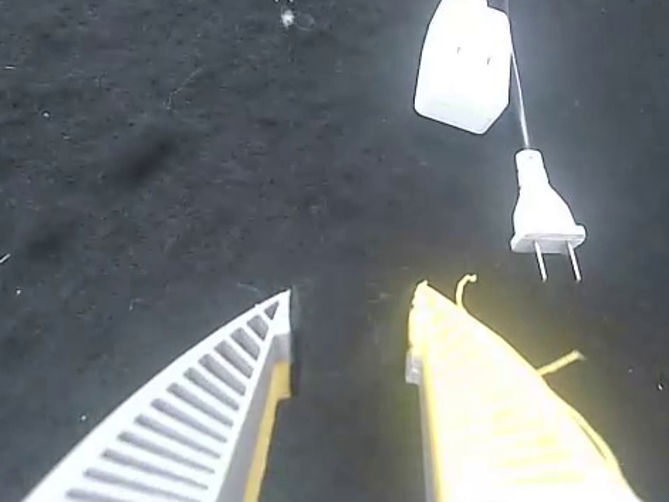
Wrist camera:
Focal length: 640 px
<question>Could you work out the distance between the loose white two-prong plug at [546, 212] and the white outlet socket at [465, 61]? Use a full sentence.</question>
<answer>A straight line from the loose white two-prong plug at [546, 212] to the white outlet socket at [465, 61] would be 6.0 cm long.</answer>
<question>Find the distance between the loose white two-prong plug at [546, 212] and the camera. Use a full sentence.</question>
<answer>The loose white two-prong plug at [546, 212] appears at a camera distance of 22.0 cm.</answer>
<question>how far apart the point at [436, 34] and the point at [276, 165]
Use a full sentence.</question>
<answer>In the real scene, the point at [436, 34] and the point at [276, 165] are separated by 7.7 cm, point to point.</answer>
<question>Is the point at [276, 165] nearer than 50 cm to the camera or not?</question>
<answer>Yes</answer>
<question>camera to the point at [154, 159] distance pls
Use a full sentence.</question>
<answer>The point at [154, 159] sits 20.8 cm from the camera.</answer>
